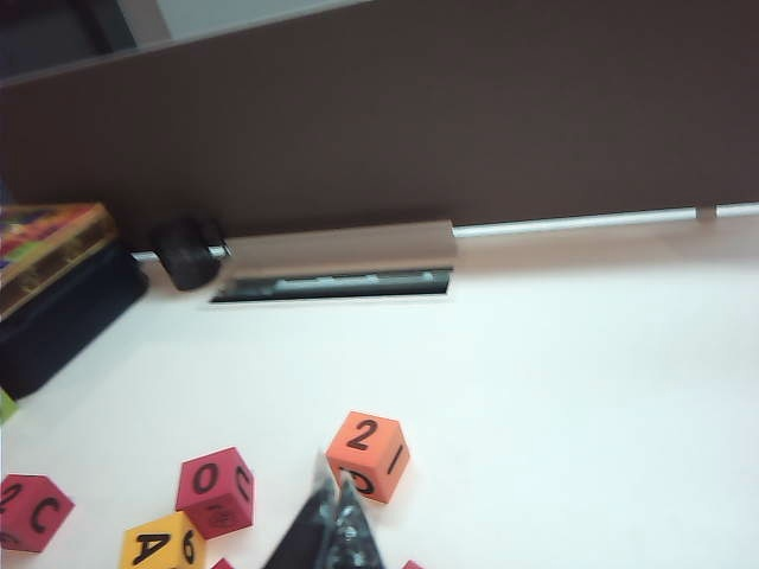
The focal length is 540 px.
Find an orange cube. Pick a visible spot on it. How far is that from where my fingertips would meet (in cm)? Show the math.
Where the fingertips would meet: pixel (335, 492), depth: about 9.6 cm
Orange cube: pixel (369, 454), depth: about 45.4 cm
Forward = object depth - fingertip depth = 45.4 - 9.6 = 35.8 cm
Right of the fingertips: about -0.5 cm
Down from the fingertips: about 10.8 cm
Distance = sqrt(forward^2 + right^2 + down^2) = sqrt(35.8^2 + (-0.5)^2 + 10.8^2) = 37.4 cm
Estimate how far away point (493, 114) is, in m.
0.670
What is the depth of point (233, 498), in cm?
46.3
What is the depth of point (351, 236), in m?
0.796
